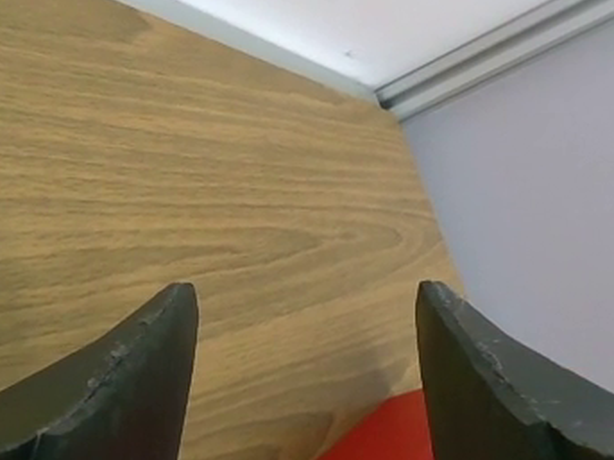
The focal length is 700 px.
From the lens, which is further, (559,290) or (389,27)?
(559,290)

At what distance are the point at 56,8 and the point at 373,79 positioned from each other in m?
0.357

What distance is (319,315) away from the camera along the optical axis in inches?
11.96

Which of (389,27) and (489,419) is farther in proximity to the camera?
(389,27)

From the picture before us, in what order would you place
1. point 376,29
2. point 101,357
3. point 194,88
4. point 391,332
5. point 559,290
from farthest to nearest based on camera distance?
point 559,290
point 376,29
point 391,332
point 194,88
point 101,357

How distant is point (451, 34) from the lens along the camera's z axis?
519 mm

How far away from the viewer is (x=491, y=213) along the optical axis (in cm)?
55.4

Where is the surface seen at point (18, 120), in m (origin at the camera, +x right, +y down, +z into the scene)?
(-0.081, -0.031, 0.195)

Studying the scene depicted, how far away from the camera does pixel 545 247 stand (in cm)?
53.7

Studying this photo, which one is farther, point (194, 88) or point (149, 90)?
point (194, 88)

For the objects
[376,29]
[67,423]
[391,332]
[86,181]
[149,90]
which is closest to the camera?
[67,423]

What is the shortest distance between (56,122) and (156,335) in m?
0.117

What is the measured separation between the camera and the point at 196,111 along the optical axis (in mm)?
281

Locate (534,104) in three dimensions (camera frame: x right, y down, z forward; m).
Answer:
(0.177, -0.098, 0.540)

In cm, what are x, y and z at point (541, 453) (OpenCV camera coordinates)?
(2.4, 2.3, 7.3)

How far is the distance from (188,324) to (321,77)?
0.343 metres

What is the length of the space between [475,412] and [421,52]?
46.8 cm

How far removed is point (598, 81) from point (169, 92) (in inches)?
14.78

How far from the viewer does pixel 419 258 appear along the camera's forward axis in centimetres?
44.8

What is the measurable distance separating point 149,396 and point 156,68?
0.183 m

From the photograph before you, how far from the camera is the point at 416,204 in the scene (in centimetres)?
48.6

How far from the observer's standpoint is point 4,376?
0.530 feet

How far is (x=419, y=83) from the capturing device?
56.8 cm
